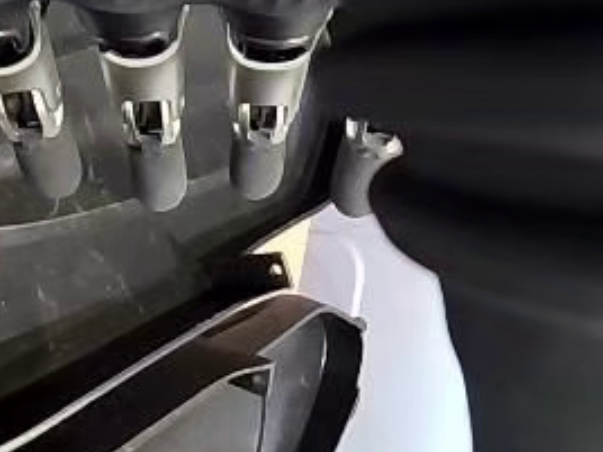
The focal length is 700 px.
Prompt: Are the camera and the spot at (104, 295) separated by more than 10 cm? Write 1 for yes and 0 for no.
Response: 1

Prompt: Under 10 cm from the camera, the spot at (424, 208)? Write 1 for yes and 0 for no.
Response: 1

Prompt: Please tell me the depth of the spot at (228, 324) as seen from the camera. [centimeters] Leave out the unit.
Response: 30.1

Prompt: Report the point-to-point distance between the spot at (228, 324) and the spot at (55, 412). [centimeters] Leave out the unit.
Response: 10.0

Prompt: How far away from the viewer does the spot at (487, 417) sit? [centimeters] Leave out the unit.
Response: 6.7

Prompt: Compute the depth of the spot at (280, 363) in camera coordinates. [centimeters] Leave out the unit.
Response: 38.5

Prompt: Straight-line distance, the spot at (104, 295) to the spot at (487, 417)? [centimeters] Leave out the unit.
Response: 23.8

